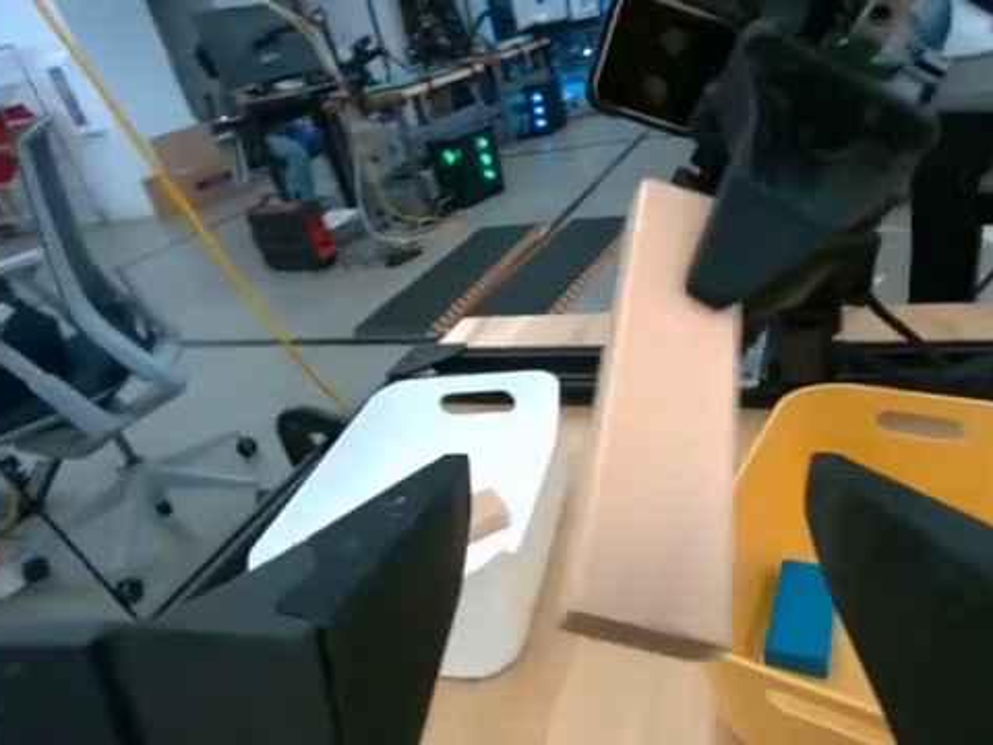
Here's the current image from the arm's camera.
how far the long light-wood bar near column 660, row 416 from gripper fingers
~42 millimetres
tool tip to the blue block near column 797, row 617, distance please
~265 millimetres
